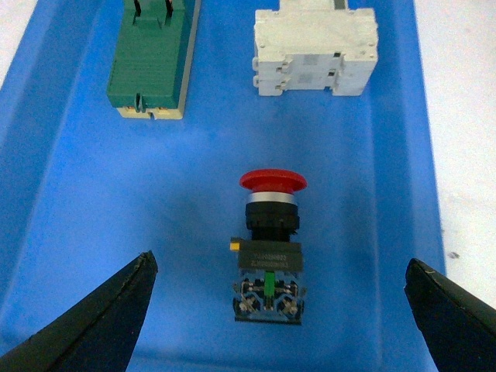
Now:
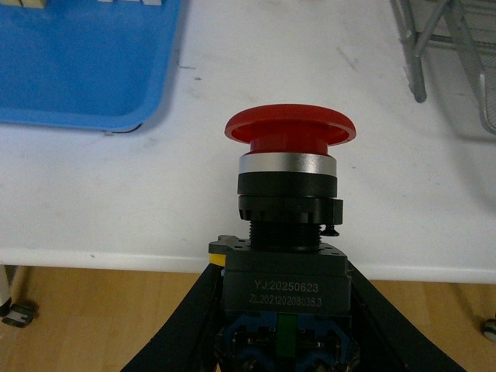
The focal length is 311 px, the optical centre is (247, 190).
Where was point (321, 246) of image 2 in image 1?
on the gripper
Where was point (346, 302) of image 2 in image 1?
on the gripper
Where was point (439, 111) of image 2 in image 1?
out of view
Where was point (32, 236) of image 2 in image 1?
out of view
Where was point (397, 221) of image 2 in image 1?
out of view
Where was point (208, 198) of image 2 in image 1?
out of view
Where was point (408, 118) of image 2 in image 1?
out of view
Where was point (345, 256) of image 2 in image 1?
on the gripper
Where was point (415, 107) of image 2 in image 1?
out of view
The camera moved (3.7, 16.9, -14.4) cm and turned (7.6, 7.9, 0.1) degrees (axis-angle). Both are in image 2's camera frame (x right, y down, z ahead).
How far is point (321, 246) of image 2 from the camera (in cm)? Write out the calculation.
In image 1: it moves with the camera, so can't triangulate
Depth by eye ≈ 8.6 cm
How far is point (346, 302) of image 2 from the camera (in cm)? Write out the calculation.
In image 1: it moves with the camera, so can't triangulate
Depth by eye ≈ 7.4 cm
